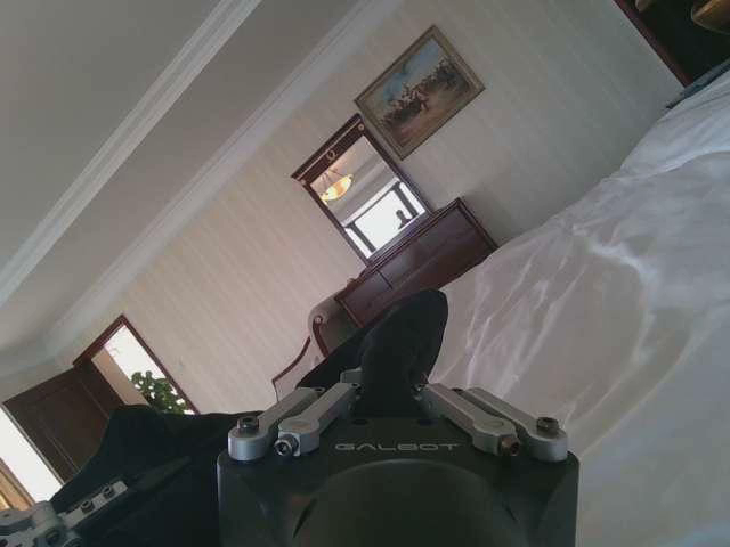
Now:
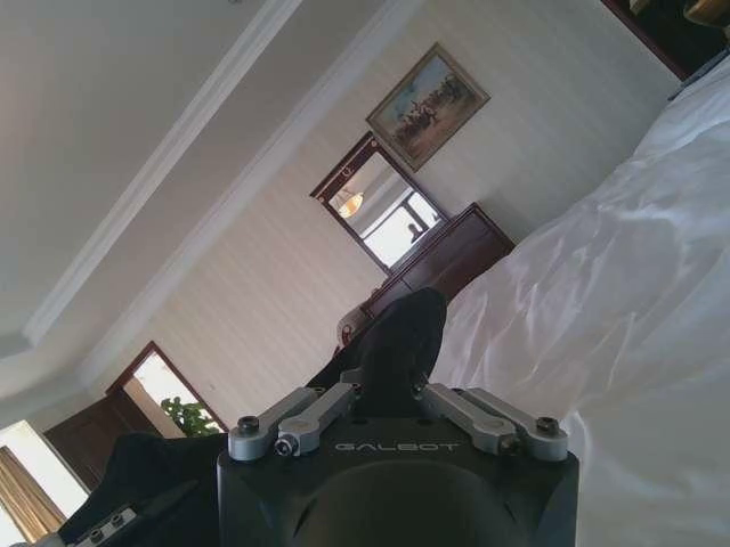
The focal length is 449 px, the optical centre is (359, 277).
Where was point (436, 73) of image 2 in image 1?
[430, 57]
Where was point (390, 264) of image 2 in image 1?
[369, 255]
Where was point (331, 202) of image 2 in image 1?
[314, 184]
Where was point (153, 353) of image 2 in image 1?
[123, 327]
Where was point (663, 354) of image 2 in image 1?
[592, 490]
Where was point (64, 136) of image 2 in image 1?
[19, 97]
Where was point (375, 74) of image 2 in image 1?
[367, 53]
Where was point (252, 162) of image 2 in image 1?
[233, 137]
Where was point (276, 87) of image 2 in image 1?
[260, 59]
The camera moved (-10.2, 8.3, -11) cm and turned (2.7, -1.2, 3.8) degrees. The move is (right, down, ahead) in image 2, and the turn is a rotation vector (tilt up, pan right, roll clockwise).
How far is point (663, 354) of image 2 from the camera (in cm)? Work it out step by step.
Match in image 1: (592, 490)
Lens distortion: small
Without the rotation = (592, 490) rotated by (-2.7, 1.2, -3.8) degrees = (625, 502)
Disparity in y = 502 − 354 = 148 px
Pixels from centre = 502 − 277 = 225 px
Depth = (focal length × move down − pixels from centre × move ahead) / disparity = (449 × 8.3 − 225 × (-11)) / 148 = (3726.7 − (-2475)) / 148 = 6201.7 / 148 = 41.9 cm
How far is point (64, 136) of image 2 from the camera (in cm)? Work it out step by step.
Match in image 1: (19, 97)
Lens distortion: small
Without the rotation = (19, 97) rotated by (-2.7, 1.2, -3.8) degrees = (29, 145)
Disparity in x = 29 − 64 = -35 px
Pixels from centre = 29 − 359 = -330 px
Depth = (focal length × move right − pixels from centre × move ahead) / disparity = (449 × (-10.2) − (-330) × (-11)) / (-35) = (-4579.8 − 3630) / (-35) = -8209.8 / (-35) = 234.6 cm
